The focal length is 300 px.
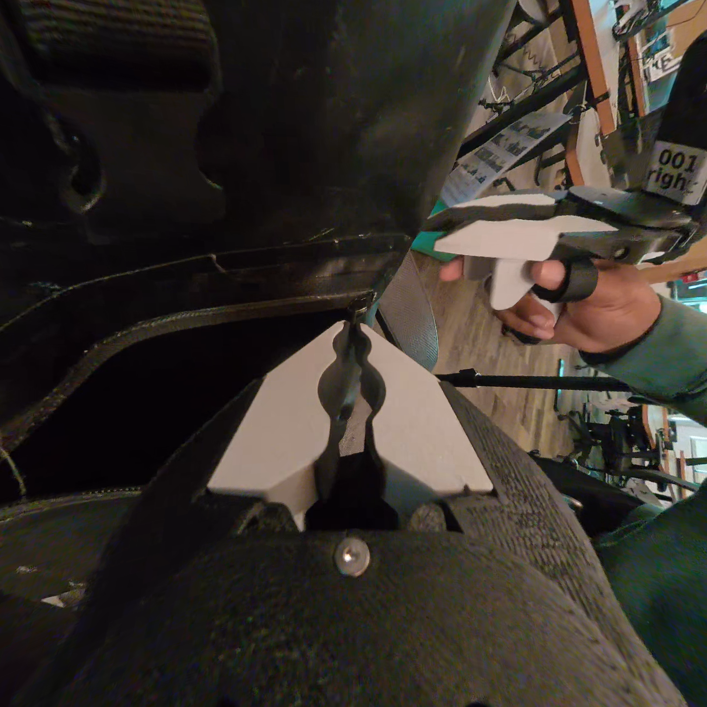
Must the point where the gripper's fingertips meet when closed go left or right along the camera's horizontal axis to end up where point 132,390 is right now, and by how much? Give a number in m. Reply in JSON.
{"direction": "left", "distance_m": 0.100}

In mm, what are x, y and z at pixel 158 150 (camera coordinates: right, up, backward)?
(-43, 45, -66)

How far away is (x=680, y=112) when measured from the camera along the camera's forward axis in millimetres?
168

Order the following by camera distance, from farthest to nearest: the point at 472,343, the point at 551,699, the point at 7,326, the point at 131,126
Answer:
the point at 472,343, the point at 7,326, the point at 131,126, the point at 551,699

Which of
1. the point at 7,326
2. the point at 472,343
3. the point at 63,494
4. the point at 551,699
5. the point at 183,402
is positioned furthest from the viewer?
the point at 472,343

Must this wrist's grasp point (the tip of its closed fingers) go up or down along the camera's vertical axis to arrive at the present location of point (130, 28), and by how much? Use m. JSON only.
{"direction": "up", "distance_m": 0.036}

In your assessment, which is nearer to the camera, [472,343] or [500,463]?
[500,463]

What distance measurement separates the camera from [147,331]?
0.126 meters

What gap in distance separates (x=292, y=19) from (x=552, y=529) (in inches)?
4.74

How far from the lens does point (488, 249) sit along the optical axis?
16.9 cm

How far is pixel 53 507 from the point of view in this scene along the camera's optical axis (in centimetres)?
10.9

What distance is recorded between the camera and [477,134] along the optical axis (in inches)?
54.97

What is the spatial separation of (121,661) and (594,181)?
1775 mm

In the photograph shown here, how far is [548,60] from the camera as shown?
3.448m

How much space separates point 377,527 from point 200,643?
30.3 cm

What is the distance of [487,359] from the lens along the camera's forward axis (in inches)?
80.18

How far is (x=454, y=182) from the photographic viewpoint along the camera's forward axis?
1262mm

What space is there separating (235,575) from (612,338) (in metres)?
0.282

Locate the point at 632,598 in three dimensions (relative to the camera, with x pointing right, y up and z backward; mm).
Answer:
(182, -160, -193)

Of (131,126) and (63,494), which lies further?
(63,494)

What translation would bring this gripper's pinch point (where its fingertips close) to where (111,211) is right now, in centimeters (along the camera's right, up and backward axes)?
(-6.2, 2.2, 7.7)

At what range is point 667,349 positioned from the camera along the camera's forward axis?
0.223 meters

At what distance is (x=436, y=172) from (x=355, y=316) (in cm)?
8.2

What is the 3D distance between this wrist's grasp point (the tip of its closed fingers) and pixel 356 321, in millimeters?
22

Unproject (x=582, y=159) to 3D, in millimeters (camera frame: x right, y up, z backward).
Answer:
(869, 734, -1125)

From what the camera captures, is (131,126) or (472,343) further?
(472,343)

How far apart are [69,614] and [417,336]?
40.3 cm
